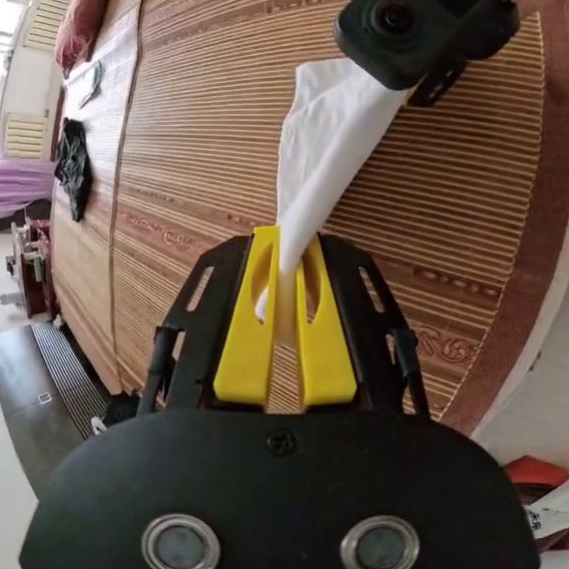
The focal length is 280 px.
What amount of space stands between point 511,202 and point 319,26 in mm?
464

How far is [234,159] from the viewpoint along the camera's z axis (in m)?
0.574

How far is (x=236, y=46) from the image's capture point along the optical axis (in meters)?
0.487

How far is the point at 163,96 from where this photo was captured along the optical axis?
0.655 metres

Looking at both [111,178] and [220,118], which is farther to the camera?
[111,178]

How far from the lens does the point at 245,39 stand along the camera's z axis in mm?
470

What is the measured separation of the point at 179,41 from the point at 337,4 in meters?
0.505

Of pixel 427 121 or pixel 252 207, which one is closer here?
pixel 427 121

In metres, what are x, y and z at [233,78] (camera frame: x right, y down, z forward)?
(-0.119, -0.461, 0.517)

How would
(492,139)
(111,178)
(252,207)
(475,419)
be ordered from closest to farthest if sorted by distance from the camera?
(492,139) → (475,419) → (252,207) → (111,178)

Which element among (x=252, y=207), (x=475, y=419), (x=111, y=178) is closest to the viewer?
(x=475, y=419)

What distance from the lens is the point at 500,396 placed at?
393 mm

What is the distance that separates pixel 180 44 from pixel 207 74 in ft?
0.625

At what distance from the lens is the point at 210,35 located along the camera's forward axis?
0.513 meters

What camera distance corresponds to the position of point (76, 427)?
51.43 inches

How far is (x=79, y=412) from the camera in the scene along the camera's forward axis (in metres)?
1.411

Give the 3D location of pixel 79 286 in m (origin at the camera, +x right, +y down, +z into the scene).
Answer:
(-1.191, 0.065, 1.397)

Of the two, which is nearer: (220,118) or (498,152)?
(498,152)

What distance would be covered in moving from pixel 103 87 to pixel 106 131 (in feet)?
0.758

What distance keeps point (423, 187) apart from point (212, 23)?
66.5cm

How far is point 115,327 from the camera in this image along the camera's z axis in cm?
113.6

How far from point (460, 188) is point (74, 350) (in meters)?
2.561

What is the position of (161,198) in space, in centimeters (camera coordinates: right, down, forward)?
(-36.3, -24.2, 74.8)
